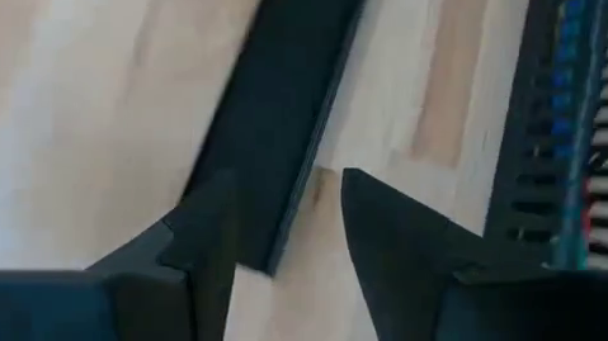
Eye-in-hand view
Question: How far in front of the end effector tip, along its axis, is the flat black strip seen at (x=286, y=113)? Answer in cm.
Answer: Measured along the approach axis, the fingertips are short of the flat black strip seen at (x=286, y=113) by 8.1 cm.

